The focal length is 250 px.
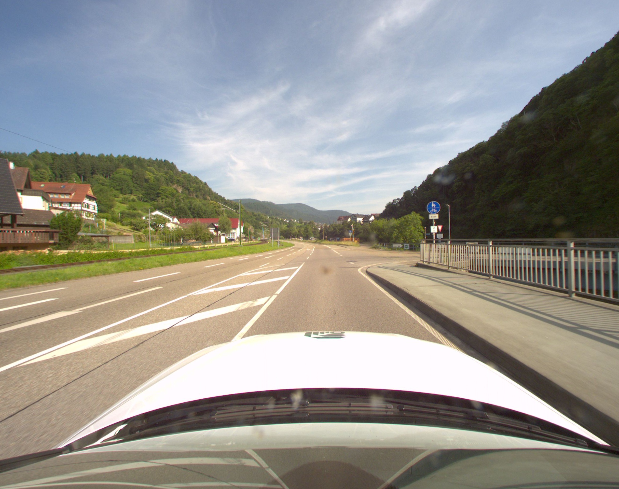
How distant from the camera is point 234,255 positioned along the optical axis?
91.8ft

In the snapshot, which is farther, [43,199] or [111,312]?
[43,199]

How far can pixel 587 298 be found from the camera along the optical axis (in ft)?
15.2

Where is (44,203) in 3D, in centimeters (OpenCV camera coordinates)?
(-5615, -879, 5525)

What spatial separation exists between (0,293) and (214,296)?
722cm

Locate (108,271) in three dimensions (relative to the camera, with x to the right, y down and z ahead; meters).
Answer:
(-9.50, 1.25, 12.29)

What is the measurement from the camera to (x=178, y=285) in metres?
9.17

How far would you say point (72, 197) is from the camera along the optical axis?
7597 cm

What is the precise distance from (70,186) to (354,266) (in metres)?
101

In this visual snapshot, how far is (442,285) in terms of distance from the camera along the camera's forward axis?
6.57 m

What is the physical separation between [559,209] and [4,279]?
105 m

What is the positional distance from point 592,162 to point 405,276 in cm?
10058

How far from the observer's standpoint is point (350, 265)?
47.9 ft

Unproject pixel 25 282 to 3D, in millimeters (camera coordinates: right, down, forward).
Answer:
(-9839, 1303, 9141)

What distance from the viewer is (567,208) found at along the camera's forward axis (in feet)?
220

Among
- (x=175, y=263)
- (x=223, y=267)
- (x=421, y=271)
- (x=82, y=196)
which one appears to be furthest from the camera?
(x=82, y=196)

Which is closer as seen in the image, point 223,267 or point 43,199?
point 223,267

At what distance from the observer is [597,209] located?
6392 centimetres

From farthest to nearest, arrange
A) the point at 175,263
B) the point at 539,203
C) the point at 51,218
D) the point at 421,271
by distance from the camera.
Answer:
the point at 539,203, the point at 51,218, the point at 175,263, the point at 421,271

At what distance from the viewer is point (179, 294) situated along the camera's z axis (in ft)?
24.5

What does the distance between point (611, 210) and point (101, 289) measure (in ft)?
320

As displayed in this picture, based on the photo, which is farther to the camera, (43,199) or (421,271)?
(43,199)

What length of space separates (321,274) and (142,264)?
10.9 metres
